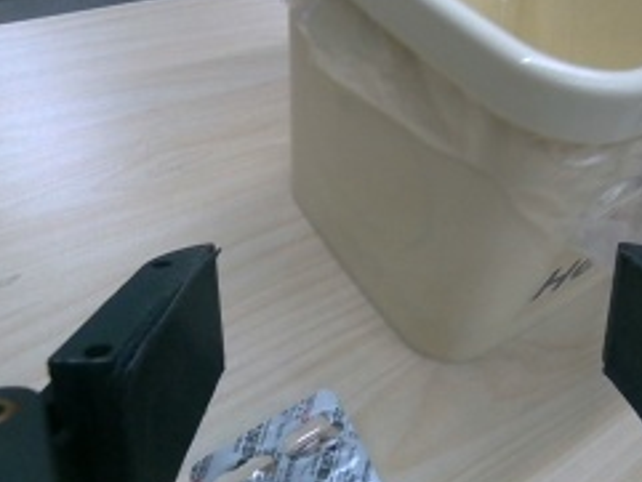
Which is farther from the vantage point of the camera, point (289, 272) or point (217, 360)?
point (289, 272)

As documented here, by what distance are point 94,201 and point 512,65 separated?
8.81 inches

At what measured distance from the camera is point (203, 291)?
0.094 meters

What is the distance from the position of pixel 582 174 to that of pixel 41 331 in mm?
215

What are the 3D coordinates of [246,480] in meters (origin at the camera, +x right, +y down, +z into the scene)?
(-0.025, 0.081, 0.198)

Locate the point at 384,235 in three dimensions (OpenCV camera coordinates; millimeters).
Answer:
(26, -2, 229)

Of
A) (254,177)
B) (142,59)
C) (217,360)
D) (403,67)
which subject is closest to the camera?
(217,360)

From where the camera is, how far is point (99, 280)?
0.868 feet

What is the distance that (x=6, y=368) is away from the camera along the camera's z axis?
0.235m

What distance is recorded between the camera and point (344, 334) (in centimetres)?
25.6

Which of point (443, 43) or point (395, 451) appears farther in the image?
point (395, 451)

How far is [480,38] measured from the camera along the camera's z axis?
0.458 ft

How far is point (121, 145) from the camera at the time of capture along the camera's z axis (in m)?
0.321

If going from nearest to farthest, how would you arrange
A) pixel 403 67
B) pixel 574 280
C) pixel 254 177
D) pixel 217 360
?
pixel 217 360 < pixel 403 67 < pixel 574 280 < pixel 254 177

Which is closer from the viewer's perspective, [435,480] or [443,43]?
[443,43]

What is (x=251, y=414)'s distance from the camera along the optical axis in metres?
0.230

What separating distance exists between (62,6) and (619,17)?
1.660m

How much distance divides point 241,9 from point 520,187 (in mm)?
326

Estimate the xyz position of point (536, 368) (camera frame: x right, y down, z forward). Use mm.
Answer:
(97, 57, 250)

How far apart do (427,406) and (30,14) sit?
1677mm

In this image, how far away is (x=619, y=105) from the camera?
13.1 centimetres

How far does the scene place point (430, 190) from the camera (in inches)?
7.42

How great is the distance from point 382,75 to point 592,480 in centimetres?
17.7
